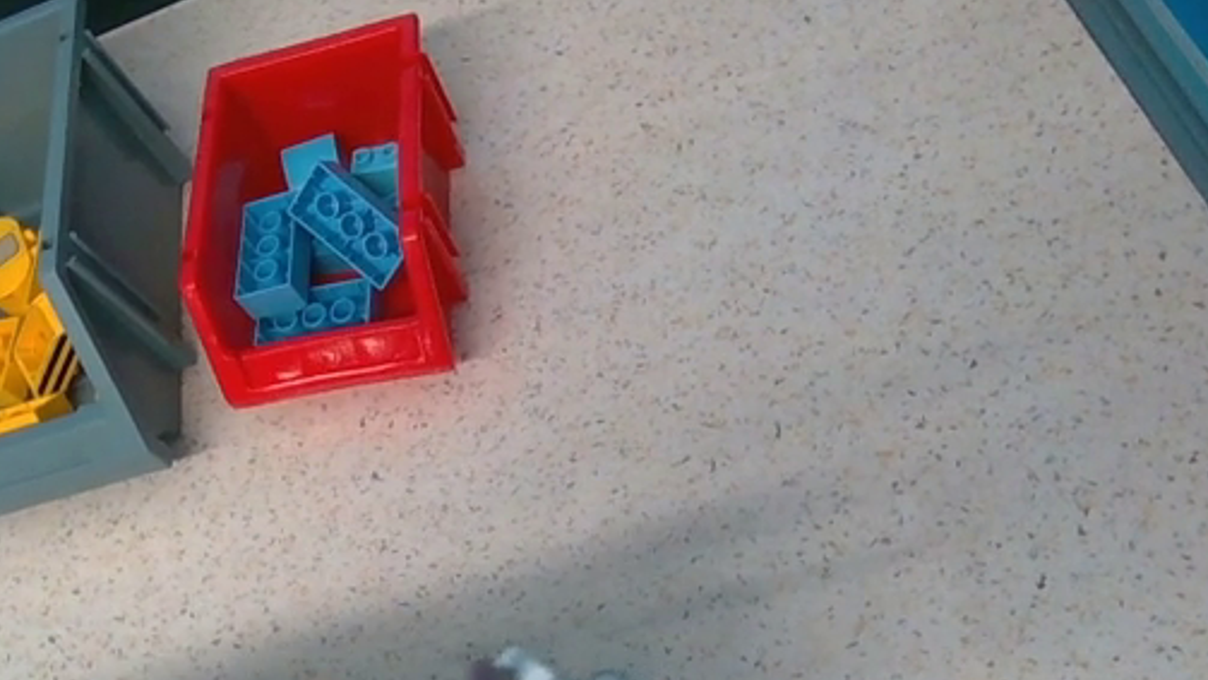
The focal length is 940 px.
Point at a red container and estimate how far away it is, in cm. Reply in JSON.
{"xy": [363, 87], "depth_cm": 49.9}
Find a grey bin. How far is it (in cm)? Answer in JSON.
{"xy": [15, 118], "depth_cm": 55.2}
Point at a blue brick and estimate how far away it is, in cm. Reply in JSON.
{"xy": [337, 207], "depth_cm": 47.1}
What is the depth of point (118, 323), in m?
0.461
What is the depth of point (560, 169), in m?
0.507
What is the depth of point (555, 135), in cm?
51.6
